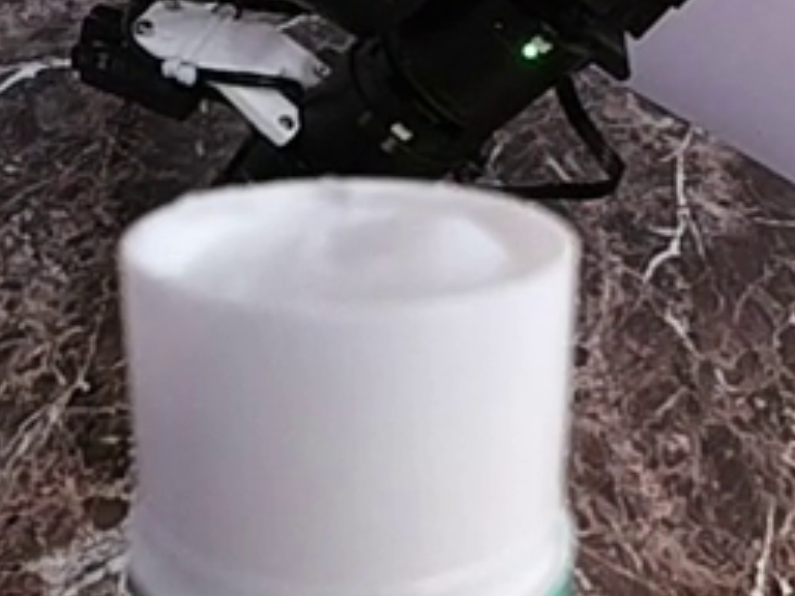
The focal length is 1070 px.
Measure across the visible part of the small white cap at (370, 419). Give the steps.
Actual size ~ 1.9 cm
Endpoints: (135, 419), (566, 419)
Size in the image = 566 - 135 = 431 px
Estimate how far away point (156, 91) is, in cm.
39.4
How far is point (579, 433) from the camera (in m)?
0.484
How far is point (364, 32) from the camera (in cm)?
32.7
